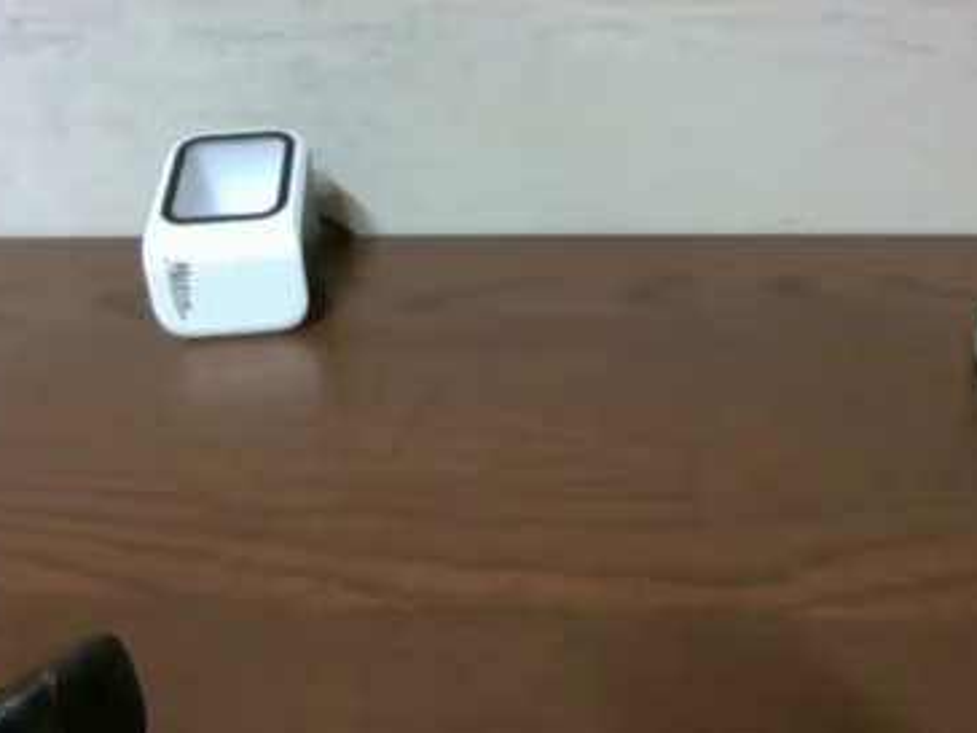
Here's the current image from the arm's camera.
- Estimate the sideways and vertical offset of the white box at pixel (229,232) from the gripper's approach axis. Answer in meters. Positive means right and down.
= (-0.182, 0.059)
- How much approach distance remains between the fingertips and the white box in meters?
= 0.393
